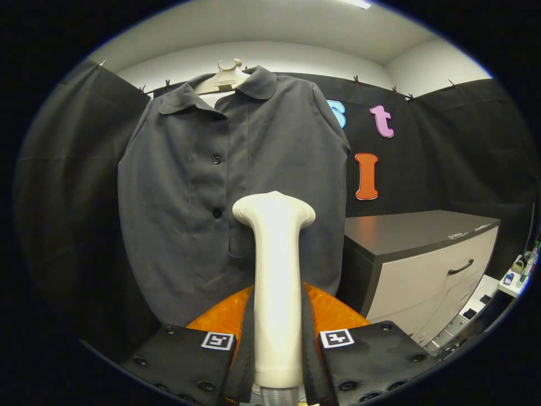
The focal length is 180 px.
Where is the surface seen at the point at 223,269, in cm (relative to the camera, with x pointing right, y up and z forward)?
(-8.2, -13.1, 29.1)

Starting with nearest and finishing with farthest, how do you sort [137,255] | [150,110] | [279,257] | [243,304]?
[243,304] → [279,257] → [137,255] → [150,110]

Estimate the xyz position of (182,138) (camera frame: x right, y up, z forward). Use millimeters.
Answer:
(-173, 145, 314)

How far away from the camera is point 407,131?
1062 mm

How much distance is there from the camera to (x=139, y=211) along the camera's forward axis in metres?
0.293

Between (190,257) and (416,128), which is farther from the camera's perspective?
(416,128)

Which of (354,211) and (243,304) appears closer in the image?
(243,304)

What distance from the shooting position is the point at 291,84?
0.337m

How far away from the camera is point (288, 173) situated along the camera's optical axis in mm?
312

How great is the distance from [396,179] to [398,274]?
1.101 metres

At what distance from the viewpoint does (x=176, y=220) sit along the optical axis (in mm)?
304

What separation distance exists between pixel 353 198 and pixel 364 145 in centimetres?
41.3

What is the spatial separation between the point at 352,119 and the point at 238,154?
42.91 inches

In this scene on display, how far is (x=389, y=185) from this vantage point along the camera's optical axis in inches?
41.38

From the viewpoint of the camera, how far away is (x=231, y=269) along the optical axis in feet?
0.948

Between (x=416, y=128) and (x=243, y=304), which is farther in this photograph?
(x=416, y=128)

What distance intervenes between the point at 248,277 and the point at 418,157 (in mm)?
1523

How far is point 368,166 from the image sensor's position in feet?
3.425

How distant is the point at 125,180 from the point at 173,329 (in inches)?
14.03

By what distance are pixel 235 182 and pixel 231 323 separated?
25.9cm

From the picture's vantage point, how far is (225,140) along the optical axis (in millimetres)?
315

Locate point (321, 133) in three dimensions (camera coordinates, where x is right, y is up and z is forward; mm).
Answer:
(95, 153, 318)

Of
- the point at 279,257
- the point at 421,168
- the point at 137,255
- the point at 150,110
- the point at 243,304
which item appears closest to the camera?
the point at 243,304
